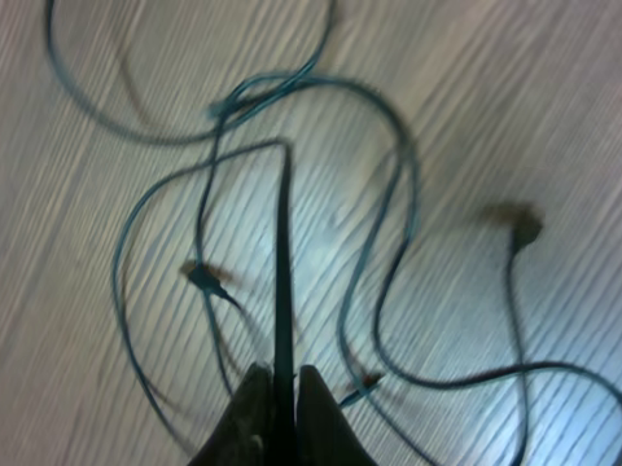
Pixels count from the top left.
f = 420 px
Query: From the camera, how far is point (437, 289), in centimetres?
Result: About 31.3 centimetres.
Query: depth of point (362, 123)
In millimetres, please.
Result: About 308 millimetres.
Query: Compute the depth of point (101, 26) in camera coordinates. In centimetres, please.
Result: About 32.3 centimetres.
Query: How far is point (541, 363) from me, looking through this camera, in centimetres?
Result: About 30.9 centimetres.
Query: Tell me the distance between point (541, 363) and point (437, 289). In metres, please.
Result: About 0.091 metres.
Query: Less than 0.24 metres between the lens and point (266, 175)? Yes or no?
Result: No.
